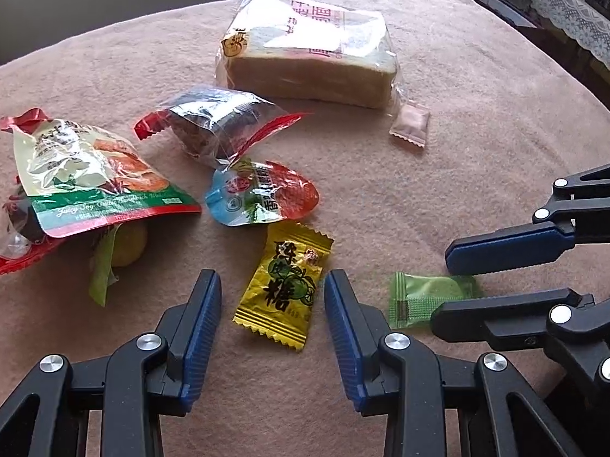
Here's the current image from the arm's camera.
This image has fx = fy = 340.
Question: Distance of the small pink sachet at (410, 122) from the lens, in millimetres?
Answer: 189

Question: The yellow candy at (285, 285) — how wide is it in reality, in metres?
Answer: 0.024

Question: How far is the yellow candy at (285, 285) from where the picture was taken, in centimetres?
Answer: 12.0

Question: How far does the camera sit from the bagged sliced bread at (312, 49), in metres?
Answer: 0.184

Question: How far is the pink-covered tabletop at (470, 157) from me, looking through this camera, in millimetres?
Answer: 179

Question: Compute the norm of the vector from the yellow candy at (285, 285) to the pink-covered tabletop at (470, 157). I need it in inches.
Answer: 5.6

